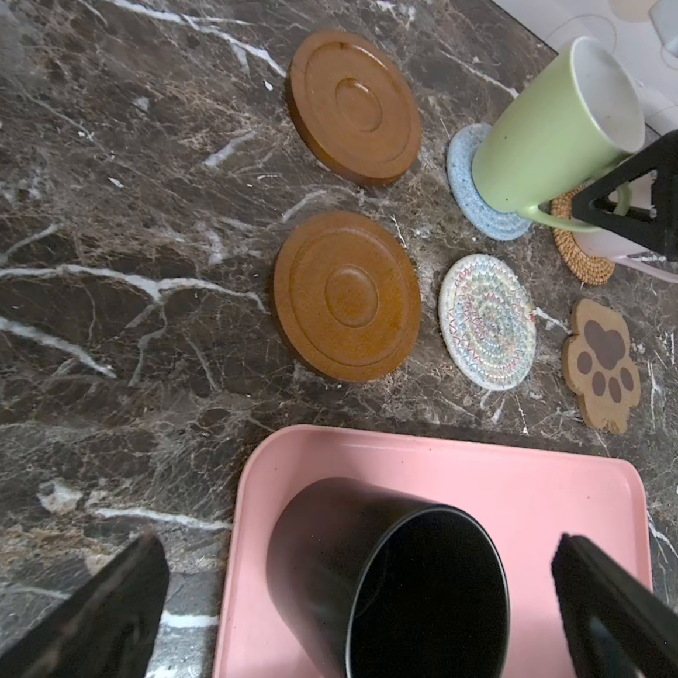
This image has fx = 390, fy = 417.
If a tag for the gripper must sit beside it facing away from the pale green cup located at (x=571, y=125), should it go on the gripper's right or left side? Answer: left
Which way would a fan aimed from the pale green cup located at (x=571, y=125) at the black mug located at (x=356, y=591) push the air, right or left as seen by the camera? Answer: left
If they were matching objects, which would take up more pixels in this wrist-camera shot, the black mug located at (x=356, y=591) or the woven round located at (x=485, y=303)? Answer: the black mug
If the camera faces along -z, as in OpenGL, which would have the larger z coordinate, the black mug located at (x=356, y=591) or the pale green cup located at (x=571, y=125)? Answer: the black mug
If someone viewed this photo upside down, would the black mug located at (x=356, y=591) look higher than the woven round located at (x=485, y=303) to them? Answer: yes
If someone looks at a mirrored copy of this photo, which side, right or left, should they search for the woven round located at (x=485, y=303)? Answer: left
